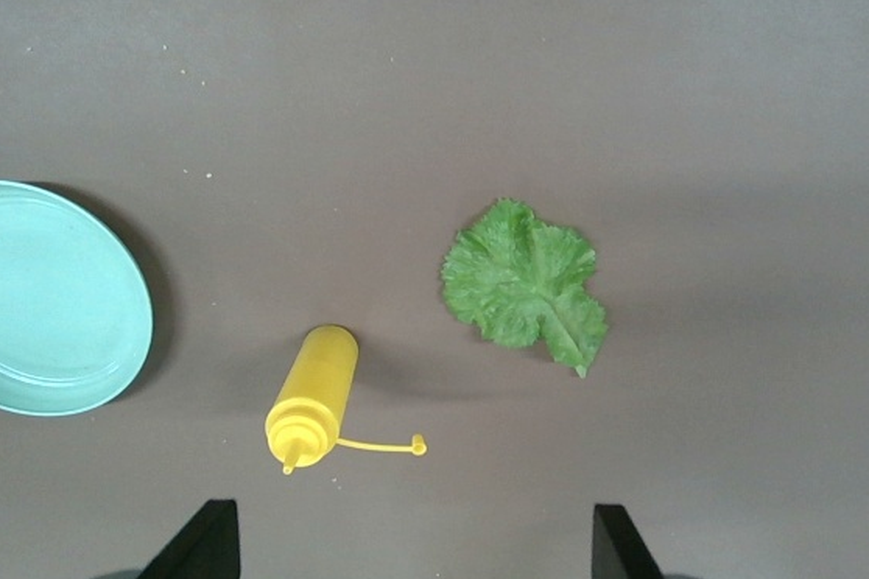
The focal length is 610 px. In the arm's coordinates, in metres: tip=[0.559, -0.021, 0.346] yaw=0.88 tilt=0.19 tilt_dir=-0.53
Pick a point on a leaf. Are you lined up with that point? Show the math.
Leaf: at (514, 273)
Spot straight below the gripper: (430, 243)
Gap right in the image: about 0.068 m
Gap up in the image: about -0.023 m
Image right, in the arm's axes = (cos(yaw), sin(yaw)) = (cos(0.88), sin(0.88)) = (0.637, 0.771)
Image up, in the arm's axes = (-sin(yaw), cos(yaw)) = (-0.771, 0.637)
Move = gap right * image right + gap up * image up = 0.068 * (0.637, 0.771) + (-0.023) * (-0.771, 0.637) = (0.061, 0.038) m
Goal = tip + move = (0.559, -0.021) + (0.061, 0.038) = (0.620, 0.017) m
Distance to move = sqrt(0.061^2 + 0.038^2) = 0.072 m
Lined up (within 0.02 m)? 0.072 >= 0.02, so no
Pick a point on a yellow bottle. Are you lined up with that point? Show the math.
Yellow bottle: at (304, 421)
Spot straight below the gripper: (430, 243)
Gap right in the image: about -0.080 m
Gap up in the image: about -0.079 m
Image right, in the arm's axes = (cos(yaw), sin(yaw)) = (cos(0.88), sin(0.88)) = (0.637, 0.771)
Image up, in the arm's axes = (-sin(yaw), cos(yaw)) = (-0.771, 0.637)
Move = gap right * image right + gap up * image up = -0.080 * (0.637, 0.771) + (-0.079) * (-0.771, 0.637) = (0.010, -0.112) m
Goal = tip + move = (0.559, -0.021) + (0.010, -0.112) = (0.569, -0.133) m
Distance to move = sqrt(0.010^2 + (-0.112)^2) = 0.112 m
Lined up (within 0.02 m)? 0.112 >= 0.02, so no
